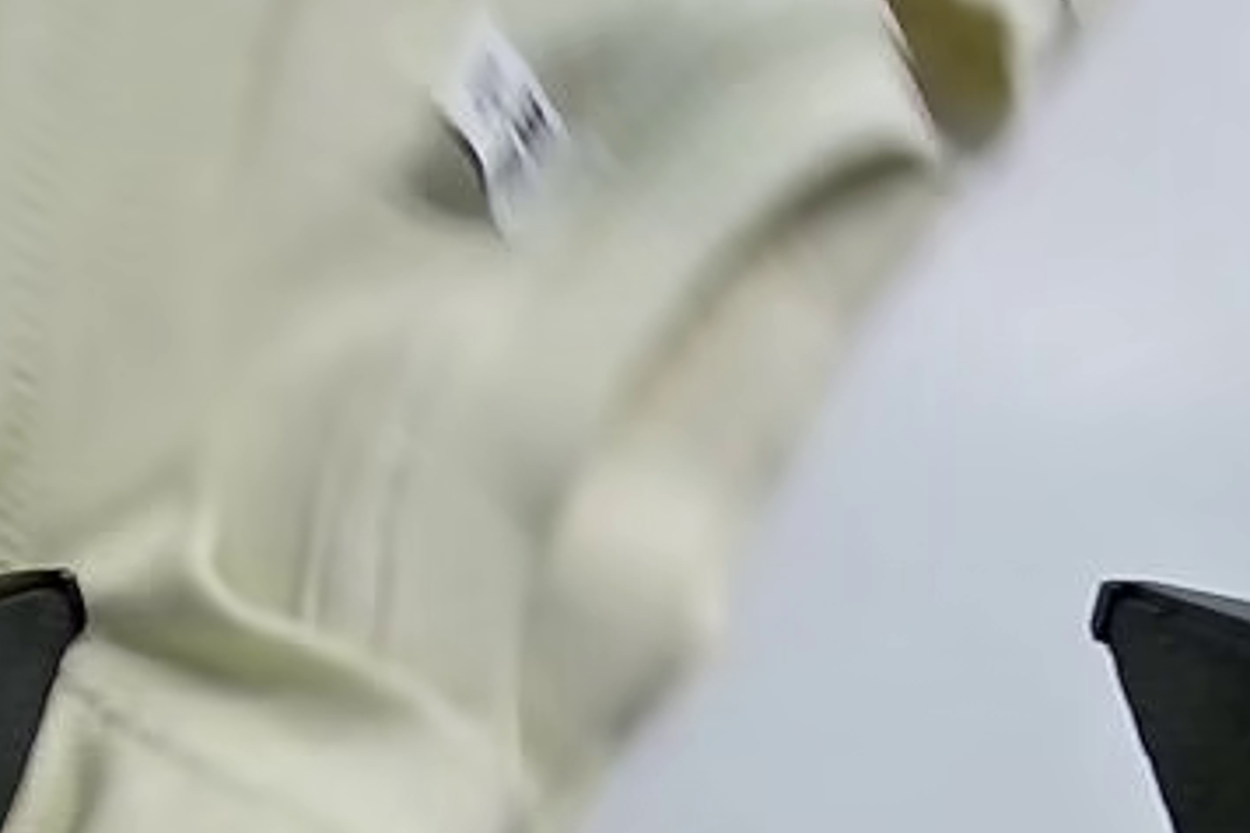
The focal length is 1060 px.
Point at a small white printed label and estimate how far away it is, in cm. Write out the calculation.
Pixel: (495, 99)
Edges: (466, 37), (535, 183)
Span in pixels = √((535 - 466)² + (183 - 37)²) = 161 px
Real span ≈ 1.8 cm
Distance = focal length · real span / span in pixels = 1060 · 1.8 / 161 = 11.9 cm
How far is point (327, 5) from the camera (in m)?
0.112
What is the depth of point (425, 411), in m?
0.108
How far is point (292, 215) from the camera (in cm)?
10.8
